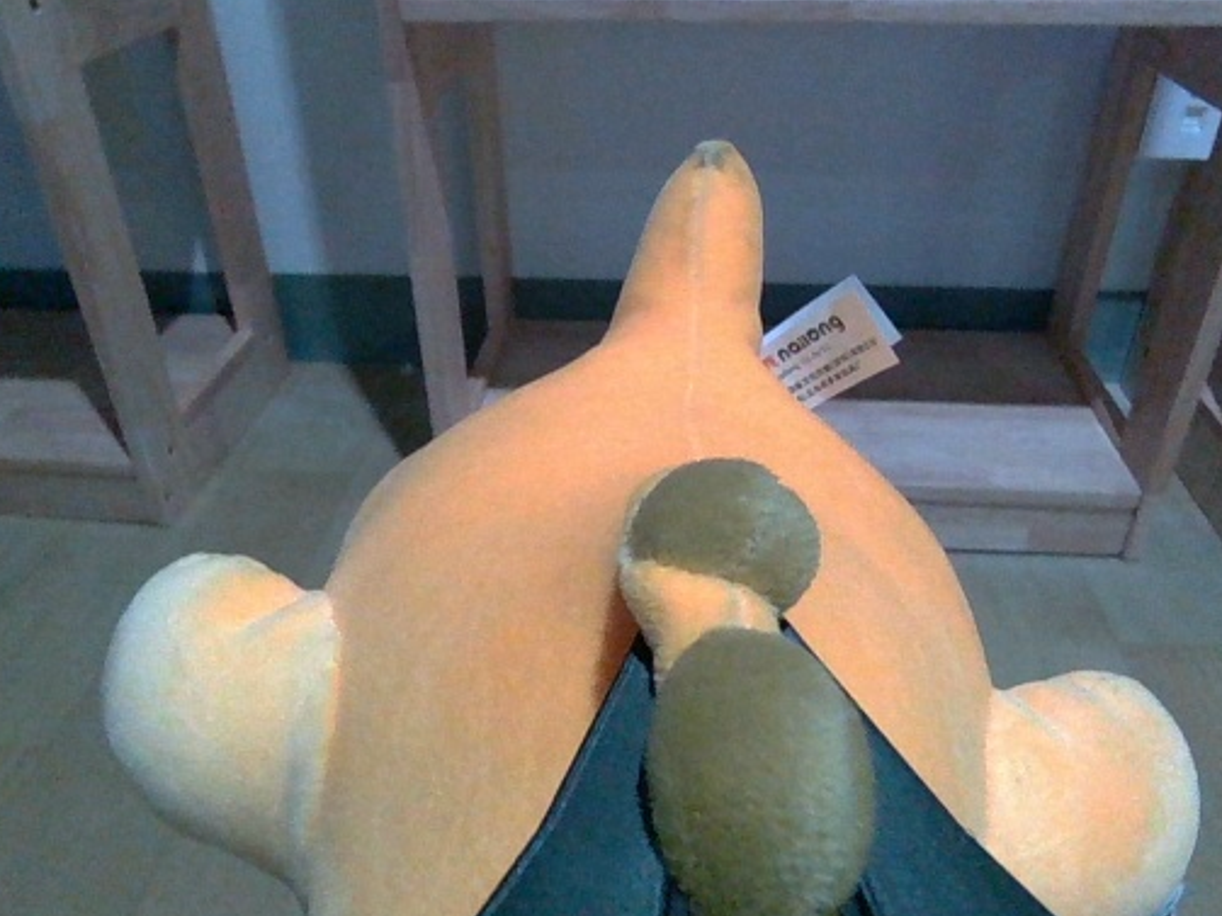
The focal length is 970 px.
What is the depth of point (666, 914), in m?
0.059
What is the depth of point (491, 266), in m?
1.140
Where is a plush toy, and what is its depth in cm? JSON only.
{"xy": [632, 693], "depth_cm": 8.2}
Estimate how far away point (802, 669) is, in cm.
7.2
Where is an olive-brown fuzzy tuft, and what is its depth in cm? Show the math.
Pixel: (756, 751)
Edges: (652, 798), (873, 798)
Size in pixels = 873 - 652 = 221 px
Real size ~ 1.5 cm
Depth = focal length * real size / size in pixels = 970 * 1.5 / 221 = 6.6 cm
